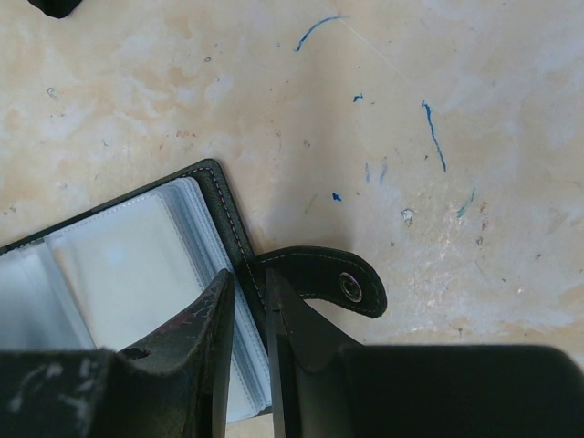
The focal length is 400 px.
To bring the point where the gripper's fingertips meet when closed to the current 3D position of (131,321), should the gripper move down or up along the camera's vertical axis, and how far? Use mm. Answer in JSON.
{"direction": "down", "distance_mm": 20}

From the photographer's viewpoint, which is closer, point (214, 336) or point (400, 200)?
point (214, 336)

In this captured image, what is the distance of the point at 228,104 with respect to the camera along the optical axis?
14.6 cm

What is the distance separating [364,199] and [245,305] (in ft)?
0.197

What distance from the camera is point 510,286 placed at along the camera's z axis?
14.3cm

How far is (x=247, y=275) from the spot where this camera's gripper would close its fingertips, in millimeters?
3

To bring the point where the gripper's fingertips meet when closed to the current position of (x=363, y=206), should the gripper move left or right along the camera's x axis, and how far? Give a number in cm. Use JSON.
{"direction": "right", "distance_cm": 4.1}

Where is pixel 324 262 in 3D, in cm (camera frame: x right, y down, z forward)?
(1.2, 1.6, 14.6)

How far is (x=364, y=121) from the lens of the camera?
140 mm

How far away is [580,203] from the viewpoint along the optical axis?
0.136m

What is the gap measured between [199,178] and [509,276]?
117mm

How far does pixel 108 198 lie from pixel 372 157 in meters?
0.107

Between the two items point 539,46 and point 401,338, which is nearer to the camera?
point 539,46

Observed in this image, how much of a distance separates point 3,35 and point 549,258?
0.740ft

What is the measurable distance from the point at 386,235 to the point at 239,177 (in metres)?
0.058

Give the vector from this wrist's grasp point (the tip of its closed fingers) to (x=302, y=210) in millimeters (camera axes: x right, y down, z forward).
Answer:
(19, -25, 0)

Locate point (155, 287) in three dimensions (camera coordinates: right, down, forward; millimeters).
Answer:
(-54, 27, 152)

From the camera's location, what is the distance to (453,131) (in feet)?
0.451

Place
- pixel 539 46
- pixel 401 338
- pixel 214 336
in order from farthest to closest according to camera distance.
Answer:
pixel 401 338, pixel 539 46, pixel 214 336

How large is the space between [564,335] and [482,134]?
0.249 feet

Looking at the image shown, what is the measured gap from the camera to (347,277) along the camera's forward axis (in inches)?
5.75

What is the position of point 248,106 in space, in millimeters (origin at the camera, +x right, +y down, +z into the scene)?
(-16, -41, 145)

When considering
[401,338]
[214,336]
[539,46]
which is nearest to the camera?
[214,336]

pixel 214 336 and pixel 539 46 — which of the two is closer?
pixel 214 336

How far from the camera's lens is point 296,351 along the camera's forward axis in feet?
0.238

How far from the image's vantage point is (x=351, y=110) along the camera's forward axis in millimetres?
140

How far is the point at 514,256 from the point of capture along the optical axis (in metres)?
0.141
